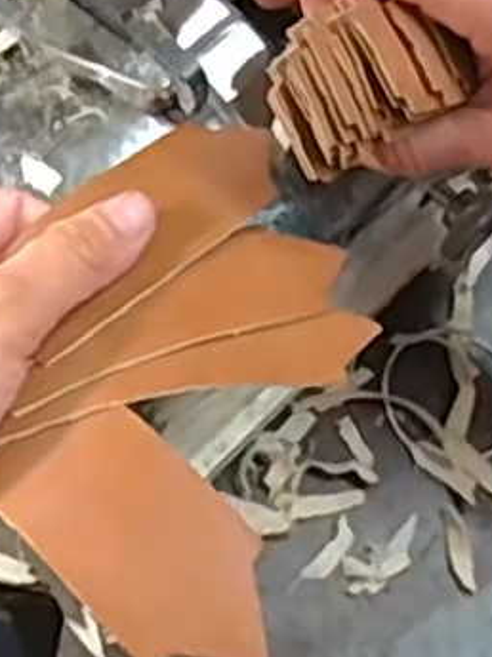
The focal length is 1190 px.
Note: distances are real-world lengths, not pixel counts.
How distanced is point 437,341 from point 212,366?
0.637 feet

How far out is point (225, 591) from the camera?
0.269m

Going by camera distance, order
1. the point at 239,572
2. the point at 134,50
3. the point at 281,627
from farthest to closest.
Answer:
1. the point at 281,627
2. the point at 134,50
3. the point at 239,572

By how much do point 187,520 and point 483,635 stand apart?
207mm

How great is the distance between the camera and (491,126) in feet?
1.089

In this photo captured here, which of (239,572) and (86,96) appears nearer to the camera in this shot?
(239,572)

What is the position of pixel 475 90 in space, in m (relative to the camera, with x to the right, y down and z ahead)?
(0.066, -0.068, 0.336)

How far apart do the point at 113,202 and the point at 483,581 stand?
0.221 meters

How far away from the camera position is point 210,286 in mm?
318

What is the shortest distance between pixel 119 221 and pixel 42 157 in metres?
0.047

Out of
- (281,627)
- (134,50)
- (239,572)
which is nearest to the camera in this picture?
(239,572)

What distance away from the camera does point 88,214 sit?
308mm

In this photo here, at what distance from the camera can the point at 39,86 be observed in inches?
14.07

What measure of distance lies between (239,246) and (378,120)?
5.2 cm

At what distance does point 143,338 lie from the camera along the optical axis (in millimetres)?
303

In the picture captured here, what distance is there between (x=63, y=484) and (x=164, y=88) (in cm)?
12.7

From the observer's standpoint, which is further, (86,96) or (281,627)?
(281,627)

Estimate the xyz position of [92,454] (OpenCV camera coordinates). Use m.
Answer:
(-0.035, 0.028, 0.278)

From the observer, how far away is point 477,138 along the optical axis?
0.334m

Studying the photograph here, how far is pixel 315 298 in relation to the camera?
0.321 m

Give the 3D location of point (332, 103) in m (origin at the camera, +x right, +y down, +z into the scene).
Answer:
(0.023, -0.060, 0.311)

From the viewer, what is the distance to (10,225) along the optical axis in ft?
1.050

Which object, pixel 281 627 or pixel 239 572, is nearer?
pixel 239 572
